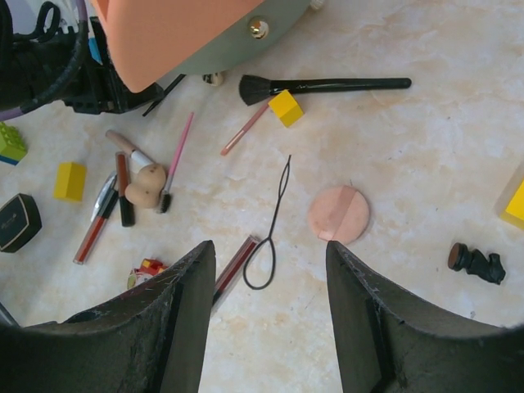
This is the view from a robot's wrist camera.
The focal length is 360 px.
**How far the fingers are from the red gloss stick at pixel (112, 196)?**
14.6 inches.

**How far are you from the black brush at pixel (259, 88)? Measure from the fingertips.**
11.8 inches.

